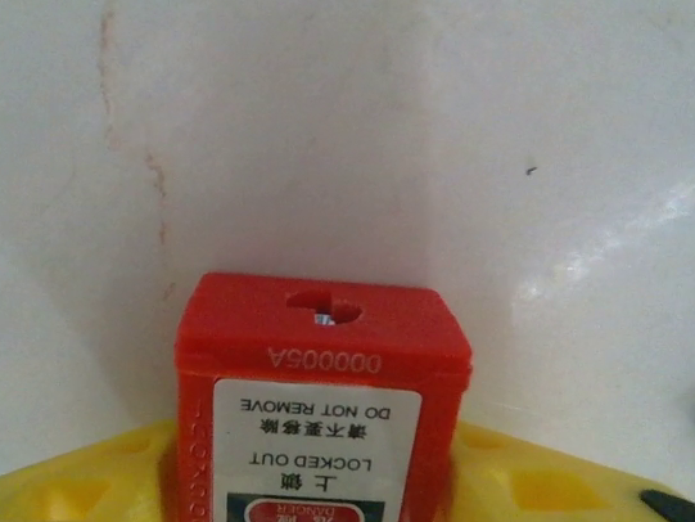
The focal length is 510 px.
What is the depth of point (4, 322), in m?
0.084
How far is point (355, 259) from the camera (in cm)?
8.0
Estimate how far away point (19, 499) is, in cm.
6.5
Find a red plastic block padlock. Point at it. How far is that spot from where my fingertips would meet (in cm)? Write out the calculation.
Where the fingertips would meet: pixel (305, 444), depth: about 9.4 cm
Red plastic block padlock: pixel (320, 388), depth: about 6.6 cm
Forward = object depth - fingertip depth = 6.6 - 9.4 = -2.8 cm
Right of the fingertips: about 0.1 cm
Down from the fingertips: about -1.8 cm
Total distance = sqrt(forward^2 + right^2 + down^2) = sqrt((-2.8)^2 + 0.1^2 + (-1.8)^2) = 3.3 cm
